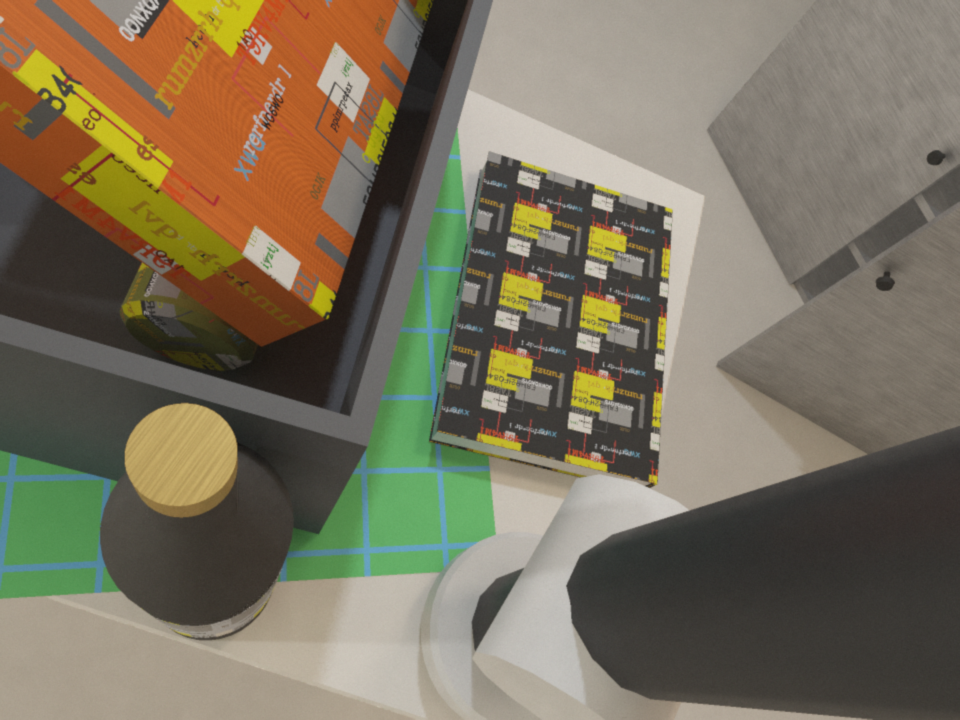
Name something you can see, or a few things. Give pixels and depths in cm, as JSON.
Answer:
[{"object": "bottle", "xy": [196, 524], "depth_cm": 24.6}]

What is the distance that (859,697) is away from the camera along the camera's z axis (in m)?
0.206

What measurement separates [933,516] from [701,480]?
1.438 metres

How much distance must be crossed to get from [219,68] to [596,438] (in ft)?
1.146

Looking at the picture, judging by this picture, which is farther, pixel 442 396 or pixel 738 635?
pixel 442 396

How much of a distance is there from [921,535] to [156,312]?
41.2 centimetres

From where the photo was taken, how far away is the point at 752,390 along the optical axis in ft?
5.483

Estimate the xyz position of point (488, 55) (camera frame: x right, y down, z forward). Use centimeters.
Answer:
(2.0, -71.4, 181.5)

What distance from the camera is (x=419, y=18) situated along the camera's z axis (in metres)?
0.543

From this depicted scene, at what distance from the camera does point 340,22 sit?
1.535ft

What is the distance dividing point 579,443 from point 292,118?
0.298 m

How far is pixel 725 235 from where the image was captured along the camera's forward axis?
5.952 feet

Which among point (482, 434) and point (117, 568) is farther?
point (482, 434)

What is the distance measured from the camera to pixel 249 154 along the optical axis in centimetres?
38.0

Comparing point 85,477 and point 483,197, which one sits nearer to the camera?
point 85,477

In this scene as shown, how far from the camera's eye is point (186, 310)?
0.457 metres

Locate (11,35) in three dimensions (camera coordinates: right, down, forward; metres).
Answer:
(-0.180, -0.125, 0.297)

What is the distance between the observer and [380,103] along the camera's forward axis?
1.572 ft
